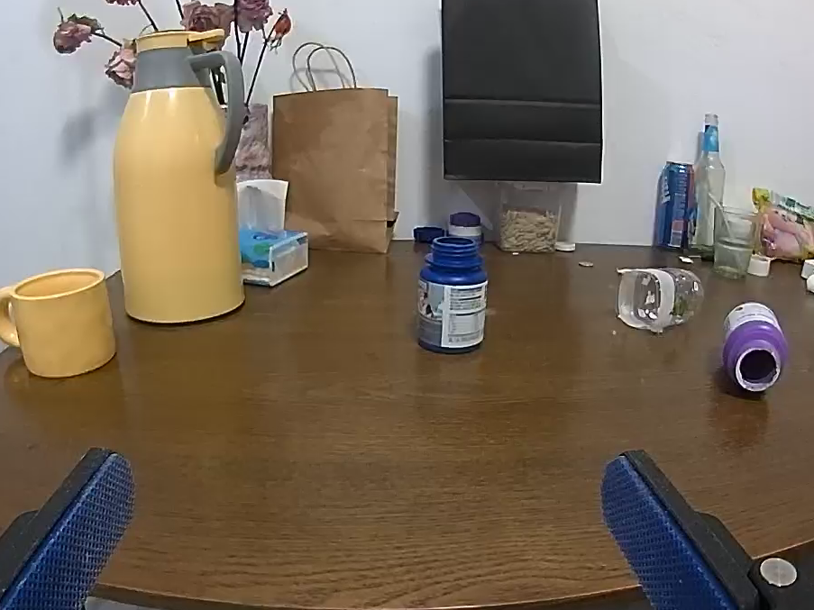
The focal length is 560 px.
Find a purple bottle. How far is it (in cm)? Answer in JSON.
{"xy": [754, 348], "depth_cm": 37.6}
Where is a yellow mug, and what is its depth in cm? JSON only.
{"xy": [59, 321], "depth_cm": 42.3}
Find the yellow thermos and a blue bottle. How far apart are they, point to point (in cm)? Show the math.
Yellow thermos: at (177, 183), depth ≈ 51.9 cm
Blue bottle: at (452, 295), depth ≈ 47.8 cm
Gap in the image plane ≈ 28.3 cm
Depth gap = 51.9 - 47.8 = 4.1 cm
Distance = √(gap in the image plane² + depth gap²) = √(28.3² + 4.1²) = 28.6 cm
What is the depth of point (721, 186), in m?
0.879
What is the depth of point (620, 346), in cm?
51.1
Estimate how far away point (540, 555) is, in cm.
25.3
